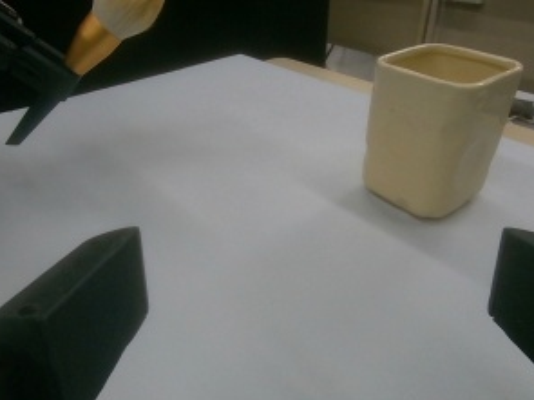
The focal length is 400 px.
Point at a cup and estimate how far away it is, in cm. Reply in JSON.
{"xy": [440, 127], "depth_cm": 25.7}
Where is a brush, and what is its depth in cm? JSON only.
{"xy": [91, 35], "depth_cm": 29.6}
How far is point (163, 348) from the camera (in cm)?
22.2
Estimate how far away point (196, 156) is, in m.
0.398
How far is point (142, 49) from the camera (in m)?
1.090
